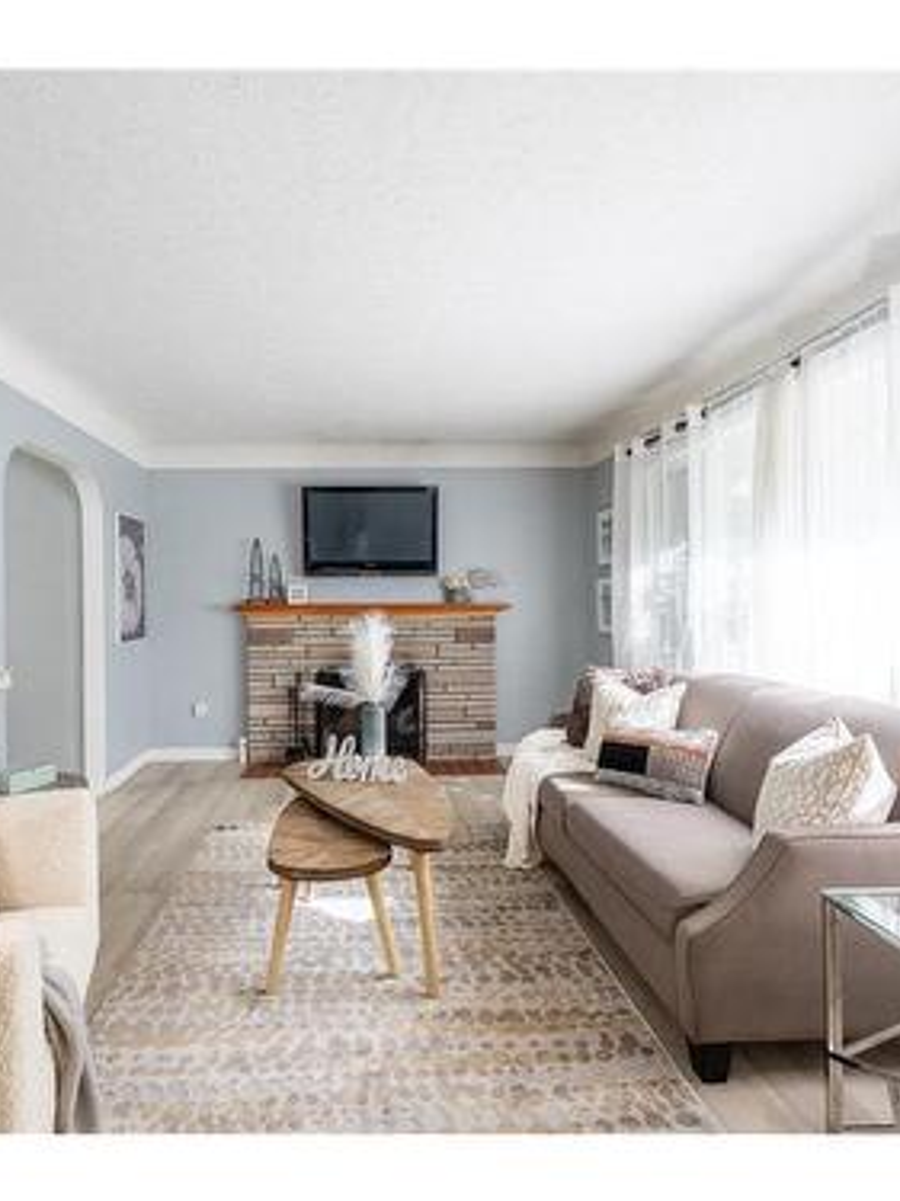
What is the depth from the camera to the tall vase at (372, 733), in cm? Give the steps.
Edges: (372, 701), (372, 757)
True size across the line of sight ≈ 22.1 cm
Apparent size = 757 - 701 = 56 px
Focal length ≈ 720 px
Distance = focal length × true size / apparent size = 720 × 22.1 / 56 = 284.1 cm
